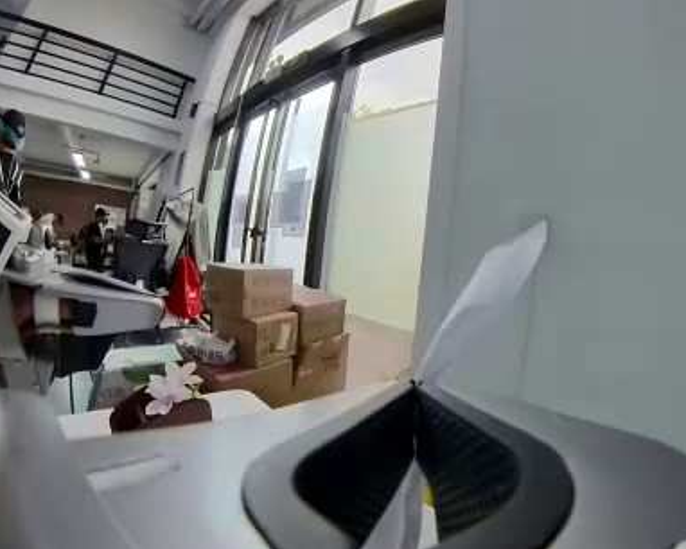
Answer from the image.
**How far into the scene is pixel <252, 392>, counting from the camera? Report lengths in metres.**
0.948 m

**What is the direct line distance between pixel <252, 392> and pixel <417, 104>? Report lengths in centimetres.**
154.8 cm

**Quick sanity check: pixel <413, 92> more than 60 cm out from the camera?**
yes

